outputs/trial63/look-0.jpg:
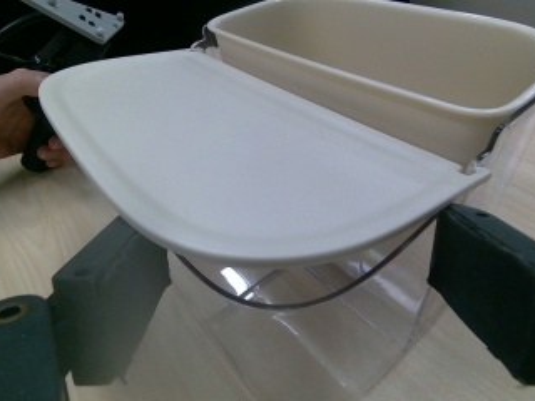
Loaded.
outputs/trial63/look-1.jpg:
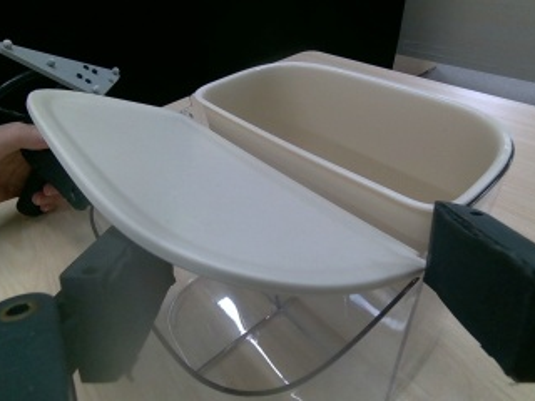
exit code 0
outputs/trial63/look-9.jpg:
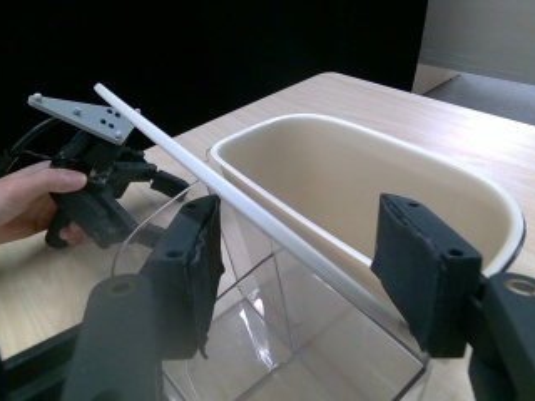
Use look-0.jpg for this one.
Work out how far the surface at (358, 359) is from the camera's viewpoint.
around 19.3 cm
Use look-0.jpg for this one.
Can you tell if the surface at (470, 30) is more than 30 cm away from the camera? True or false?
false
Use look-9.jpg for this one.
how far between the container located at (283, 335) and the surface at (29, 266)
around 28.7 cm
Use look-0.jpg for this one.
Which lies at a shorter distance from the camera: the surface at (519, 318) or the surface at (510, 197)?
the surface at (519, 318)
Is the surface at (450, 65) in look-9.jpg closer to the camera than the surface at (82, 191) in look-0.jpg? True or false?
false
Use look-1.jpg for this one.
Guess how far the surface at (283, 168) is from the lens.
around 16.7 cm
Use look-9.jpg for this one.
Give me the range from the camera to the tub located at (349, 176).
around 23.1 cm
